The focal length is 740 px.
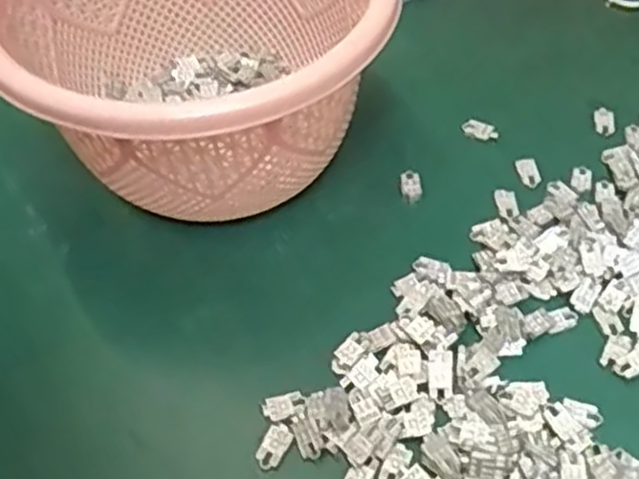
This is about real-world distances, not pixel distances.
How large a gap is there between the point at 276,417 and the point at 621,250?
147 millimetres

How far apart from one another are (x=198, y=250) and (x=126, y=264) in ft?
0.092

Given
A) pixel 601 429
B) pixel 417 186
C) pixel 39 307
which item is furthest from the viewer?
pixel 417 186

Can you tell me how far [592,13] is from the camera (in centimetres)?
38.9

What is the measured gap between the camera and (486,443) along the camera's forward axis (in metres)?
0.241

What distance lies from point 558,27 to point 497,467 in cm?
24.8

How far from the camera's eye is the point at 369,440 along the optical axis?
0.246m

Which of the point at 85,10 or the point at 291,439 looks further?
the point at 85,10

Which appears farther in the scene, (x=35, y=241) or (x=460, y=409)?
(x=35, y=241)

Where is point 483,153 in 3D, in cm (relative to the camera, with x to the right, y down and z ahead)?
(7.4, -3.9, 33.1)

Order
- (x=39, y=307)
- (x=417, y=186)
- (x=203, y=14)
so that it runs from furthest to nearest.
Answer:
1. (x=203, y=14)
2. (x=417, y=186)
3. (x=39, y=307)

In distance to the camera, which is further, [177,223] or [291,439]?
[177,223]

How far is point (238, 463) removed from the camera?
25.0 cm

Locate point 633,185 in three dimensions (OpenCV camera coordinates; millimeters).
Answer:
(134, -23, 308)

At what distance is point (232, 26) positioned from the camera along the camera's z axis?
35.8cm

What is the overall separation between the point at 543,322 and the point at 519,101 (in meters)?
0.127

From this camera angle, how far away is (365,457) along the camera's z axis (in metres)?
0.244

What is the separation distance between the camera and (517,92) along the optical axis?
355 mm

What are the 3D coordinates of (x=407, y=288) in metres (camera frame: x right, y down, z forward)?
(0.034, 0.019, 0.285)

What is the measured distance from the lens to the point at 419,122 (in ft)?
1.133

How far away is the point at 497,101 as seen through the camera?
351mm

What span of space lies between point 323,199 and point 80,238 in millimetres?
99

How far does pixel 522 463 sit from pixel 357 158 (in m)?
0.153
